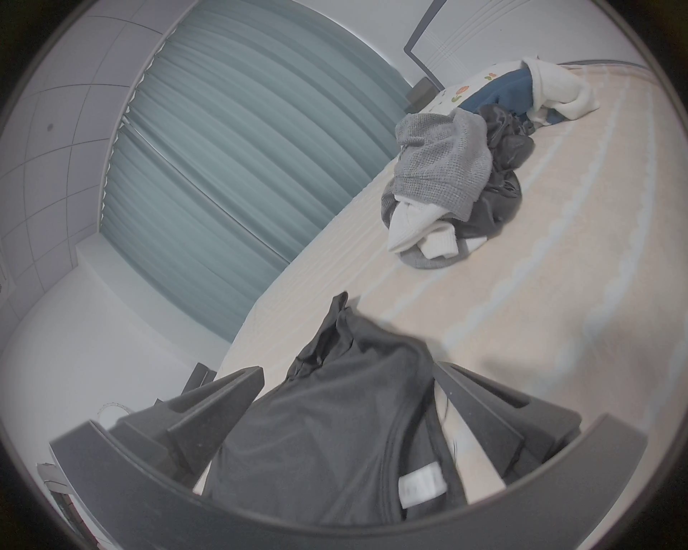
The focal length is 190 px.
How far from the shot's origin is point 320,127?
109.7 centimetres

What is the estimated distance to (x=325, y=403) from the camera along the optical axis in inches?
7.41

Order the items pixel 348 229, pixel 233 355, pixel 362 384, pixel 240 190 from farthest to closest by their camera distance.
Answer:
pixel 240 190 → pixel 233 355 → pixel 348 229 → pixel 362 384

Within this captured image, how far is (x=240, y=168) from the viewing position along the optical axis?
120.1 cm

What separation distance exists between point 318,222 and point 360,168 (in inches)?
20.61

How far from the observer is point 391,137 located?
3.771 feet

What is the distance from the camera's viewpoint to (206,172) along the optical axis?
1.19 m

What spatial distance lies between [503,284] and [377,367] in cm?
13.8

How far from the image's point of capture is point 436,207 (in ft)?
0.53

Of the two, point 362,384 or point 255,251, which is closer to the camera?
point 362,384

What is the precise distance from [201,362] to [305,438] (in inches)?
101.35

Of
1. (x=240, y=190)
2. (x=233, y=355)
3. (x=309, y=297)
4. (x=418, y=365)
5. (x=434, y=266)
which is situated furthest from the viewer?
(x=240, y=190)

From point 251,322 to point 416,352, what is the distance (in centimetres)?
108.3

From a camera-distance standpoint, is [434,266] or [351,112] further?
[351,112]

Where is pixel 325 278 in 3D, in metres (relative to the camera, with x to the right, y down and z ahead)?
(-0.047, 0.009, 0.488)

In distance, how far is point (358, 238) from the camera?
0.49 m

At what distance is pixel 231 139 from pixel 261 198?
53.4 cm

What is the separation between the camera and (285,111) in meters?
1.01

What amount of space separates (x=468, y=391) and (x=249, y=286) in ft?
6.50

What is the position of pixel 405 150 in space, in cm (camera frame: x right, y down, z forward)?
(8.7, -17.3, 22.2)

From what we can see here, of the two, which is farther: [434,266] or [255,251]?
[255,251]

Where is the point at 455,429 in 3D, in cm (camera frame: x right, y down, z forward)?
(7.7, 10.6, 9.3)

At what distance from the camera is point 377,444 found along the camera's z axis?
0.377ft
